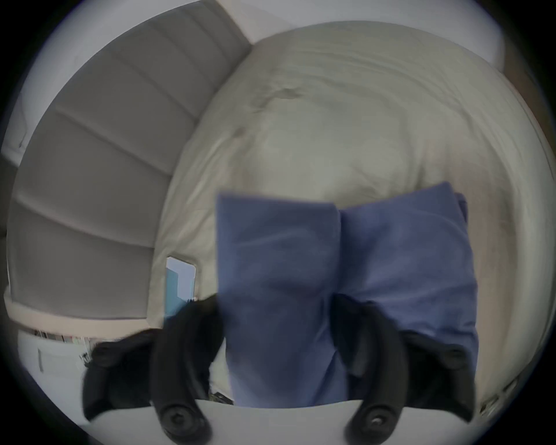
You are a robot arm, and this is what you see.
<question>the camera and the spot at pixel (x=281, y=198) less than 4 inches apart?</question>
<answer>no</answer>
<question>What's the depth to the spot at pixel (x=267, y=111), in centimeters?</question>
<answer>23.9 centimeters</answer>
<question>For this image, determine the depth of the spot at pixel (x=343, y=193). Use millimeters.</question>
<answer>159 millimeters</answer>
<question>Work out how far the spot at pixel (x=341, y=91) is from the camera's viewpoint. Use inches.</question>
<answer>7.5 inches</answer>
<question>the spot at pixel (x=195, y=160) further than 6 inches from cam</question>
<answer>yes</answer>
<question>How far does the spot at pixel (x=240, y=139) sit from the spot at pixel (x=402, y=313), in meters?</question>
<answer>0.314 meters</answer>
